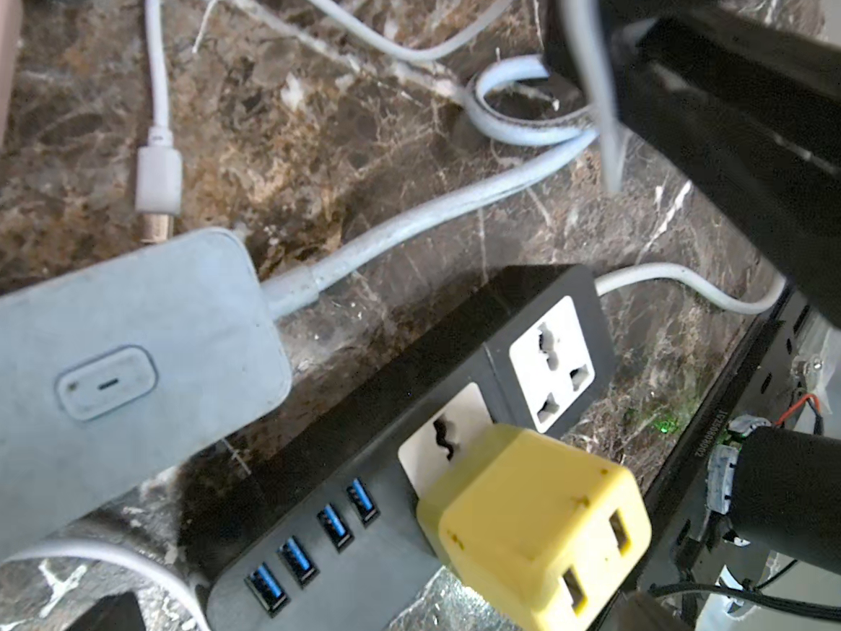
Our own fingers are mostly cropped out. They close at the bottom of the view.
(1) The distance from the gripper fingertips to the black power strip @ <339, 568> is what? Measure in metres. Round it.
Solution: 0.04 metres
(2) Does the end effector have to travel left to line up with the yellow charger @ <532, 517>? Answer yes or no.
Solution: no
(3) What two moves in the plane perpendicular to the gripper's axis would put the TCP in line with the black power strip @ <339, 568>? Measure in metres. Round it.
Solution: 0.01 metres left, 0.02 metres down
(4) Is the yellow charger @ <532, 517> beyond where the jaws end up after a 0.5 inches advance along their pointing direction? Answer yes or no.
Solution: yes
